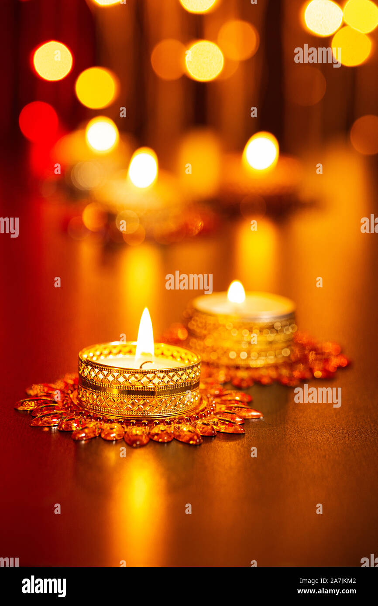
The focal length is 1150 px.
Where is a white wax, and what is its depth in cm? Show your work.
Pixel: (247, 307)
Opposite edges: (193, 303), (295, 308)
Span in the image = sqrt((295 - 193)^2 + (308 - 303)^2) = 102 px
Real span ≈ 4.1 cm
Depth = focal length * real span / span in the image = 1150 * 4.1 / 102 = 46.2 cm
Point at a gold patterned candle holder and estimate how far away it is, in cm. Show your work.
Pixel: (138, 383)
Opposite edges: (79, 380), (199, 384)
Span in the image = sqrt((199 - 79)^2 + (384 - 380)^2) = 120 px
Real span ≈ 3.9 cm
Depth = focal length * real span / span in the image = 1150 * 3.9 / 120 = 37.4 cm
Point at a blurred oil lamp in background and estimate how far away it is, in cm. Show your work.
Pixel: (252, 340)
Opposite edges: (173, 324), (345, 366)
Span in the image = sqrt((345 - 173)^2 + (366 - 324)^2) = 177 px
Real span ≈ 6.9 cm
Depth = focal length * real span / span in the image = 1150 * 6.9 / 177 = 44.8 cm
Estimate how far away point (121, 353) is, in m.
0.404
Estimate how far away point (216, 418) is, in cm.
38.4
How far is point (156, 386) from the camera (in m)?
0.375
